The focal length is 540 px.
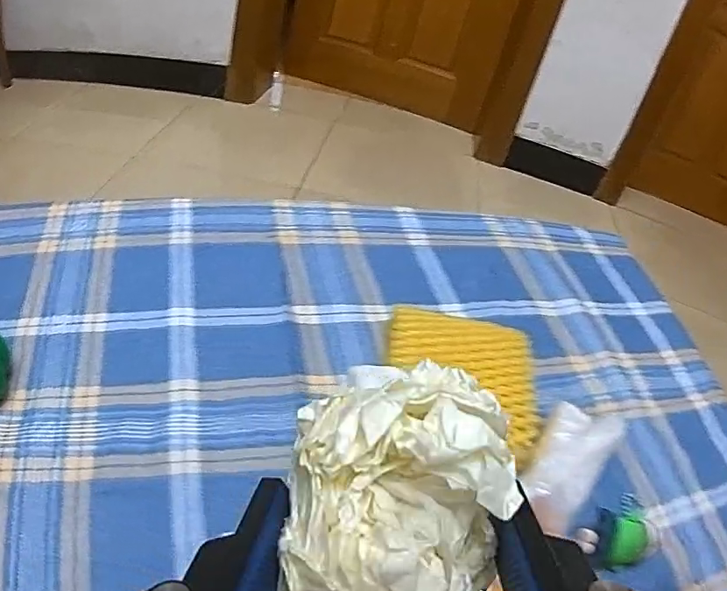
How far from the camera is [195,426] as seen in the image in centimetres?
22.4

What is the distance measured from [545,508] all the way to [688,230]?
6.665 ft

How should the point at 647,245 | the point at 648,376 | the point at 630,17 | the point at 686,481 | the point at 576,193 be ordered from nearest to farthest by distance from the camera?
the point at 686,481 < the point at 648,376 < the point at 630,17 < the point at 647,245 < the point at 576,193

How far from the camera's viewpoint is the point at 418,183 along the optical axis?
5.094 ft

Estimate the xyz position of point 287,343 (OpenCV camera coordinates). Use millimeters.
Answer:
(-38, 24, 270)

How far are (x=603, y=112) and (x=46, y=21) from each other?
79.17 inches

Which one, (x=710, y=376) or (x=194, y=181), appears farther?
(x=194, y=181)

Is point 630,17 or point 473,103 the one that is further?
point 473,103

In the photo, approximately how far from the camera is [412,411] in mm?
99

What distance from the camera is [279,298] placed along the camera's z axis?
0.293m

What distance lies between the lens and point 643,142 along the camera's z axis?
1.616 m

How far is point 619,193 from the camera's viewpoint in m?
1.748

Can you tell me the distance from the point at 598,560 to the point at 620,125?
1.729 m

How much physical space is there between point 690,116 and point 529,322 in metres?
1.931

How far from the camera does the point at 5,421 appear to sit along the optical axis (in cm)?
20.3

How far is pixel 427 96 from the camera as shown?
1896mm

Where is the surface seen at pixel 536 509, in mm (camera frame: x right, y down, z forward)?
(67, 83, 191)

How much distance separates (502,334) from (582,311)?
0.092 meters

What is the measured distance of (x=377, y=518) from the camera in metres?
0.090

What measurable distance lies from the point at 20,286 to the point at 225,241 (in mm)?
128

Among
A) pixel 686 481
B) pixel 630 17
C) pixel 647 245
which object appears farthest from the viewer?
pixel 647 245

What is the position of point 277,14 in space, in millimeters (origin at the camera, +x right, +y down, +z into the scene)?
(-313, -999, 1709)

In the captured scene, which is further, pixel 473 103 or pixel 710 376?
pixel 473 103
